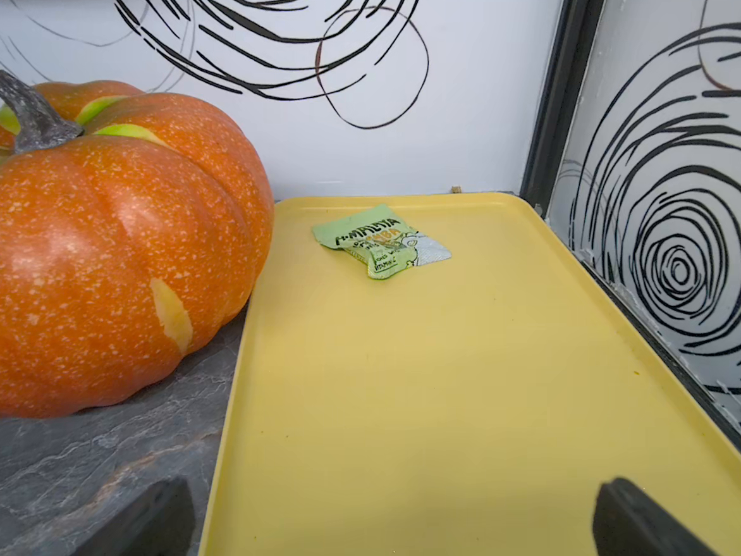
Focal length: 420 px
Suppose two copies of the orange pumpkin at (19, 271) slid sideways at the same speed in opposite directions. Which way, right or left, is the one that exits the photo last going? Right
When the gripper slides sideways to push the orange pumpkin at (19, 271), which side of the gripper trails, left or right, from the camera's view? Right
